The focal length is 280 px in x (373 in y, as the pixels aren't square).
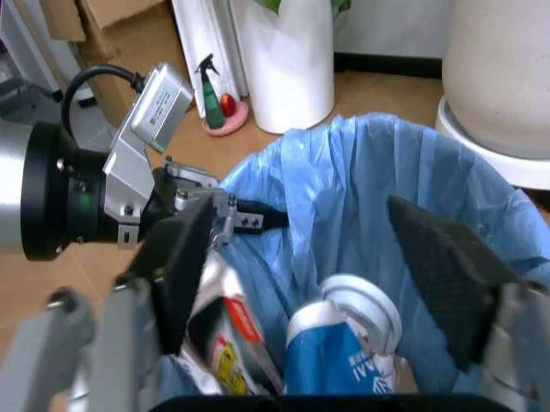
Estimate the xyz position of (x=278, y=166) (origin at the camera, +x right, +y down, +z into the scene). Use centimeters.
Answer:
(0.4, -2.7, 24.1)

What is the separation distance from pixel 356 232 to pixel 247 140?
943 mm

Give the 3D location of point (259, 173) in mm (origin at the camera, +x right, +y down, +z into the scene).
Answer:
(-13, -22, 243)

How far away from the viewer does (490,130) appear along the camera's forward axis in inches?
24.24

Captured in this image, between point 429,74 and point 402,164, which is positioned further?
point 429,74

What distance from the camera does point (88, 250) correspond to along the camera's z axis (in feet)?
3.07

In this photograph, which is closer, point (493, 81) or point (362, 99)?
point (493, 81)

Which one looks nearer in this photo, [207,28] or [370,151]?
[370,151]

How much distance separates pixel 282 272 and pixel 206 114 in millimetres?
1054

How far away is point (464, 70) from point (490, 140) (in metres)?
0.14

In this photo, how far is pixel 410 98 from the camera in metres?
1.06

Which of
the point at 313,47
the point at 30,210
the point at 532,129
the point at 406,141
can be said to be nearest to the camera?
the point at 30,210

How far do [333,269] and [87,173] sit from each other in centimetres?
21.7

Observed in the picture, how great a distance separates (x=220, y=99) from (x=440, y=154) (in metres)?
1.17

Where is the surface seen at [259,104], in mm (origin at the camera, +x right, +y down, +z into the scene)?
(-58, -308, 1095)

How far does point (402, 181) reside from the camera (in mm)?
212

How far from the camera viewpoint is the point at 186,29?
118.6 cm

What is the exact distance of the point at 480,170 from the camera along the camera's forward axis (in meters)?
0.17

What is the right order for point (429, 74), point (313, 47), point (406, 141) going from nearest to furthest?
point (406, 141), point (313, 47), point (429, 74)

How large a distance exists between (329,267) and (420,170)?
114 mm

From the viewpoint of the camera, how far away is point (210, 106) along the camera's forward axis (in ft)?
3.94

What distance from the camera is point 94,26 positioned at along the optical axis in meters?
1.08

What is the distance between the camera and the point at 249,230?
25.6cm
